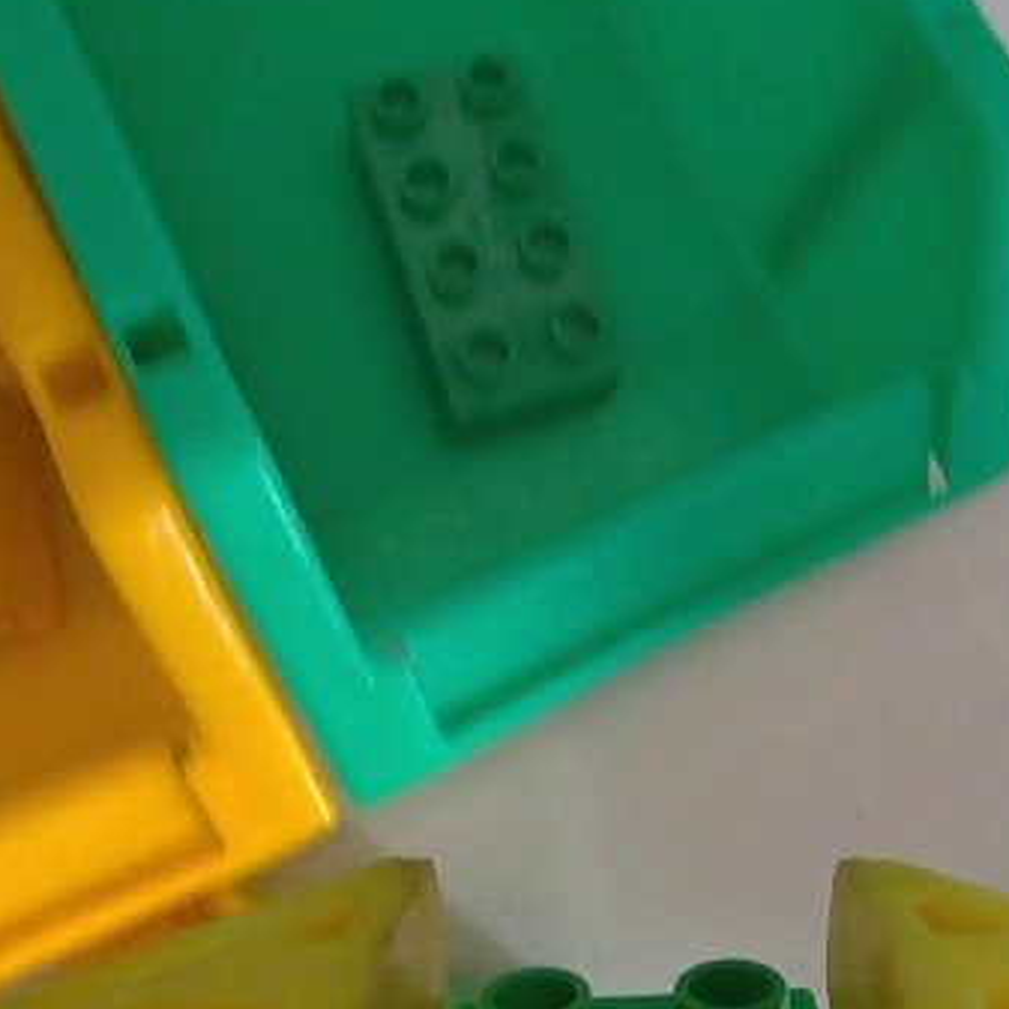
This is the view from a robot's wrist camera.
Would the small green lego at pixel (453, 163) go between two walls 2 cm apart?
no
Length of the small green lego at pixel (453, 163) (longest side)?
about 6.4 cm
